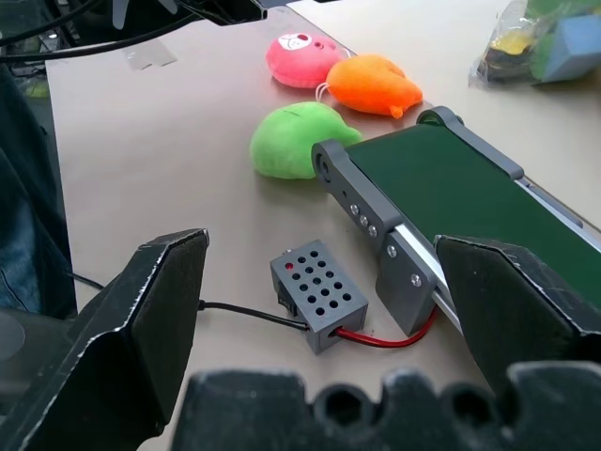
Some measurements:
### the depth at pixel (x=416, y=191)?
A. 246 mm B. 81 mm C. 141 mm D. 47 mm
A

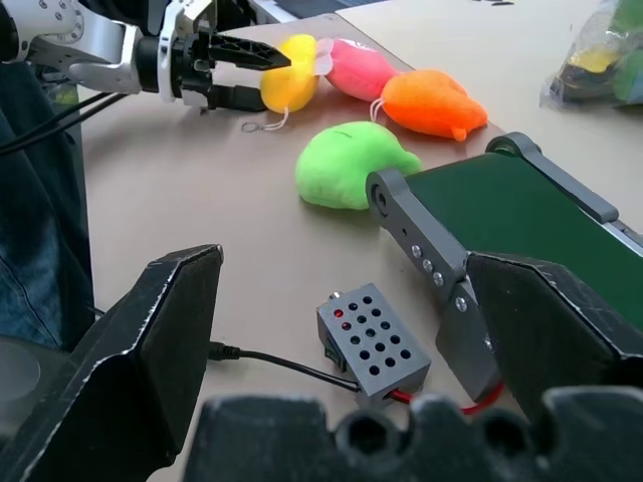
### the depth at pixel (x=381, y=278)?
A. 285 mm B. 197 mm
A

